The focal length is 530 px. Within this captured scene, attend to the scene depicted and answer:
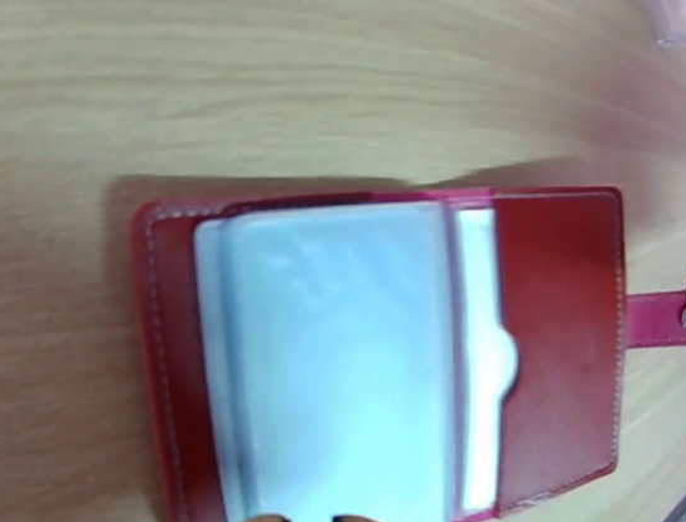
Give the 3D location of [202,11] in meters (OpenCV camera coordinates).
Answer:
(-0.031, -0.057, 0.108)

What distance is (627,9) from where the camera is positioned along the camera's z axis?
22.4 cm

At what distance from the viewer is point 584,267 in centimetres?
15.3

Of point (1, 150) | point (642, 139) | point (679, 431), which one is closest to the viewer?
point (1, 150)

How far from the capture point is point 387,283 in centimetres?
12.1

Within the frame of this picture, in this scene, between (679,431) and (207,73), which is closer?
(207,73)

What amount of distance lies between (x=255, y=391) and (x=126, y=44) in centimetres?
7.8

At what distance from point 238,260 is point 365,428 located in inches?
1.97

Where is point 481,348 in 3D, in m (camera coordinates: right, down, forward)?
(0.038, 0.024, 0.142)

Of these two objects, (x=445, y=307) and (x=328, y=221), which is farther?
(x=445, y=307)

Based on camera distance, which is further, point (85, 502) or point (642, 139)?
point (642, 139)

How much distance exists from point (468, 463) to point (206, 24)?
135 millimetres

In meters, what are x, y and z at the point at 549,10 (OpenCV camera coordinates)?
(0.083, -0.099, 0.180)

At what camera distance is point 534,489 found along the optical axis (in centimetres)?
15.1

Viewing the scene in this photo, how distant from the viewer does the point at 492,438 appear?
14.6cm

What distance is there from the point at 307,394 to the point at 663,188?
9.00 inches

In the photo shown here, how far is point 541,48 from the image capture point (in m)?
0.176

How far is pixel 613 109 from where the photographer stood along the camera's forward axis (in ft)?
0.675

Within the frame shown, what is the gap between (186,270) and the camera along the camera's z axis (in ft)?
0.326

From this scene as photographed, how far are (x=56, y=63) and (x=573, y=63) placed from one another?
184 millimetres

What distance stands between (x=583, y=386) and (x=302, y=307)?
0.334 feet

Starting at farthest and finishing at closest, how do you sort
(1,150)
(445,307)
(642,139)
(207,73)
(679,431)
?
(679,431) > (642,139) > (445,307) > (207,73) > (1,150)

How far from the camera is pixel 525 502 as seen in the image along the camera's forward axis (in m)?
0.151
